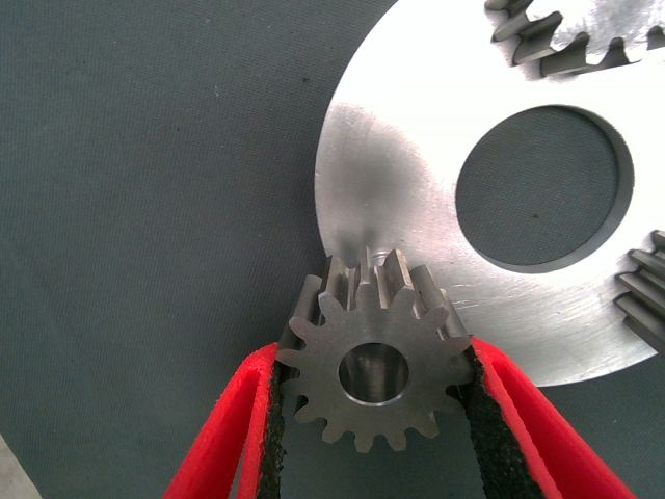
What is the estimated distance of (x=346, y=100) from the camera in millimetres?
119

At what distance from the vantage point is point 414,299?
80 millimetres

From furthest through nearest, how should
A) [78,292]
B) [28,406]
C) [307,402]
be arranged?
[28,406]
[78,292]
[307,402]

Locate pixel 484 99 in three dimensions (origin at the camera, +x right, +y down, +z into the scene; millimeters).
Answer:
(43, -46, 115)

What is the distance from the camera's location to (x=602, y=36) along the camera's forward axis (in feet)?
0.273

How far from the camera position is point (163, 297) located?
0.528 ft

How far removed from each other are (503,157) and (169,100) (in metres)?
0.112

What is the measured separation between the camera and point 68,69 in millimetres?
136

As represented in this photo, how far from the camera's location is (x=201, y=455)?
64 millimetres

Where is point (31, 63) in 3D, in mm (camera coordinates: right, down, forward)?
(-105, -67, 137)

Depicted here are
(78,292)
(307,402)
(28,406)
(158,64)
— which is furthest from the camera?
(28,406)

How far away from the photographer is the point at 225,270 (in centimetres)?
15.3

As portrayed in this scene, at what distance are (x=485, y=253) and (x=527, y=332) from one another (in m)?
0.031

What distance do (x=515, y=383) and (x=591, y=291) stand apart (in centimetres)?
7.4

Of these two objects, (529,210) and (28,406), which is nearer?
(529,210)

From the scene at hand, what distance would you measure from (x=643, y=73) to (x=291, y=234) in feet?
0.373

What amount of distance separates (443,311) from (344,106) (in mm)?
71

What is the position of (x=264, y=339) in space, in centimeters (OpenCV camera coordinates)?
(-2.8, 3.3, 16.1)

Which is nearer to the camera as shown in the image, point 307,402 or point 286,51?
point 307,402

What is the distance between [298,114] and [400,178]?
39 millimetres

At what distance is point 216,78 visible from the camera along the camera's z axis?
5.16 inches

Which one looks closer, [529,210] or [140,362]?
[529,210]

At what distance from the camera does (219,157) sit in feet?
0.456
